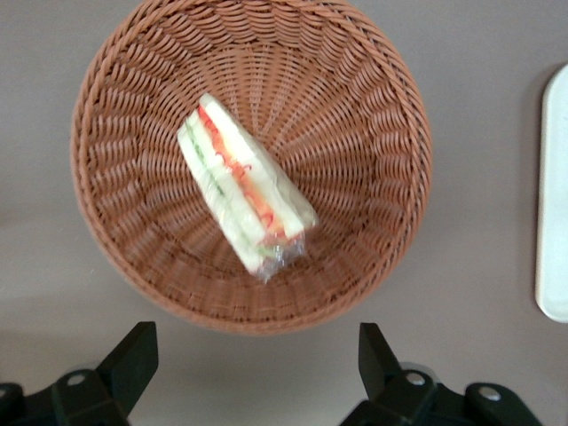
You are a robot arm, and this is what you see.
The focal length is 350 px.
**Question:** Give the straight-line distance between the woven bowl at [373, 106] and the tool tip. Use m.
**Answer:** ~0.210 meters

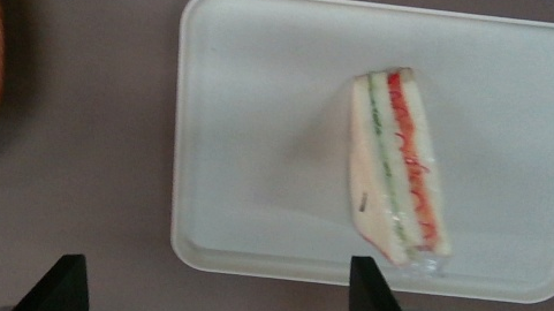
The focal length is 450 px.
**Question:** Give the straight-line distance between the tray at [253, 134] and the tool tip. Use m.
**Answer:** ~0.229 meters

